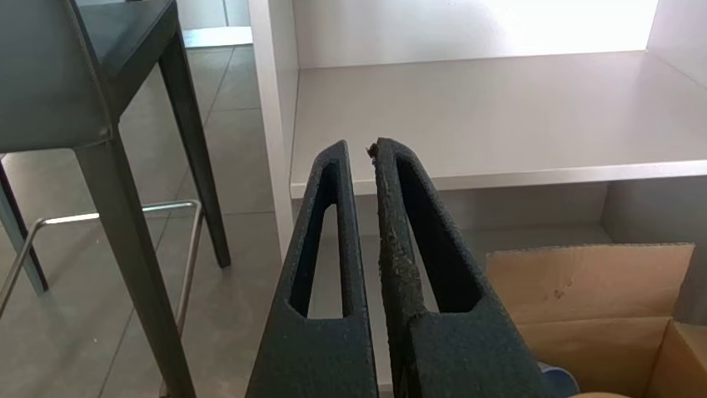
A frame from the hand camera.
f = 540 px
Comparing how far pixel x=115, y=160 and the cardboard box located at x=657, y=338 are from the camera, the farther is the cardboard box located at x=657, y=338.
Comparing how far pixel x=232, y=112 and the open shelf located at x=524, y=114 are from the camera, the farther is pixel x=232, y=112.
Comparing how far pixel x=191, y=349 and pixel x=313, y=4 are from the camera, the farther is pixel x=191, y=349.
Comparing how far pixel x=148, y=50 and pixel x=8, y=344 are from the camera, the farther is pixel x=8, y=344.
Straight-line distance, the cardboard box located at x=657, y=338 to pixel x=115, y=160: 27 inches.
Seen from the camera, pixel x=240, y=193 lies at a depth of 53 inches.
